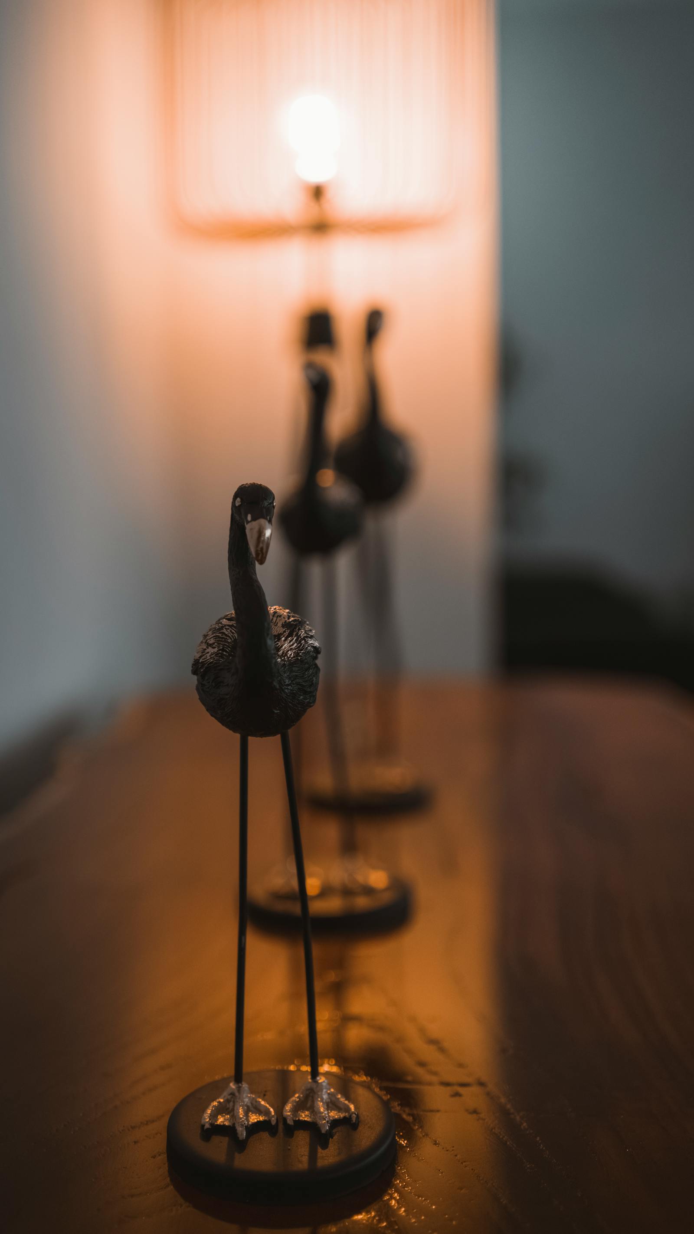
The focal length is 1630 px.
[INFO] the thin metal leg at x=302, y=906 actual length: 0.164 m
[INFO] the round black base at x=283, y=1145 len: 0.102 m
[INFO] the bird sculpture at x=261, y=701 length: 0.293 m
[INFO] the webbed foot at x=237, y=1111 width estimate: 0.032 m
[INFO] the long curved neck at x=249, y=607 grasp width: 0.015 m
